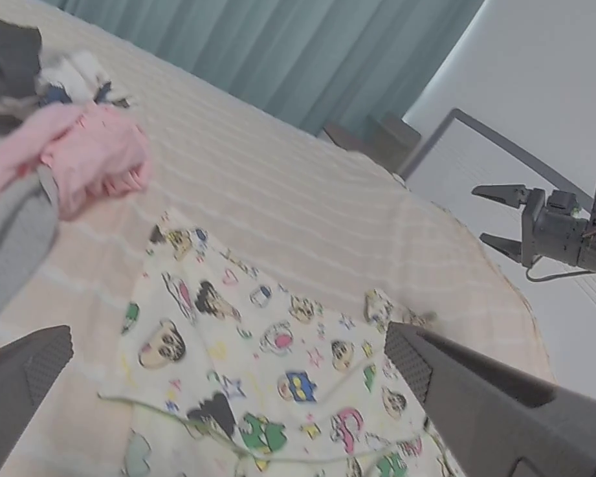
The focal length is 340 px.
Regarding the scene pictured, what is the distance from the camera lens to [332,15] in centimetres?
130.2

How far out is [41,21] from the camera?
0.641m

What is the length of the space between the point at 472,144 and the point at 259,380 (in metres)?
1.364

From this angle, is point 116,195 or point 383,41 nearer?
point 116,195

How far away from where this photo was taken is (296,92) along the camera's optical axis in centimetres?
150.8

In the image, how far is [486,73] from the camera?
1.359 m

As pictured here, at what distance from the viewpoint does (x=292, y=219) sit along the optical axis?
68.6cm

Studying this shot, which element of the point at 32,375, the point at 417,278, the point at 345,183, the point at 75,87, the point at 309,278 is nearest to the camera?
the point at 32,375

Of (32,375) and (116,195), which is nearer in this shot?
(32,375)

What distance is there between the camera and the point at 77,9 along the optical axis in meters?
0.989

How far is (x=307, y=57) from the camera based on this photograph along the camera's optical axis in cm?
140.8

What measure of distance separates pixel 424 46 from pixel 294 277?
1.593m

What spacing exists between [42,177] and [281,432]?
0.351 m

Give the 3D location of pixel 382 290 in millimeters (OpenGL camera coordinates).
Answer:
(167, -103, -675)

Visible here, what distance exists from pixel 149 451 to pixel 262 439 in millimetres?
108

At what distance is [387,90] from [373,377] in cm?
160.7

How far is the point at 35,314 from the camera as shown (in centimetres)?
23.6

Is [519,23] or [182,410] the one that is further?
[519,23]

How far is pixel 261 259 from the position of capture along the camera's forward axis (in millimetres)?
518

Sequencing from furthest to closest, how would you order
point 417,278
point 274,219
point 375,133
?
point 375,133 > point 417,278 > point 274,219

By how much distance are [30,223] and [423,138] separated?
1.667 metres

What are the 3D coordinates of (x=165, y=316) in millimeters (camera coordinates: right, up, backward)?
(-124, -79, -308)

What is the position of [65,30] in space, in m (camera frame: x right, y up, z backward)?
(-0.669, 0.592, -0.698)
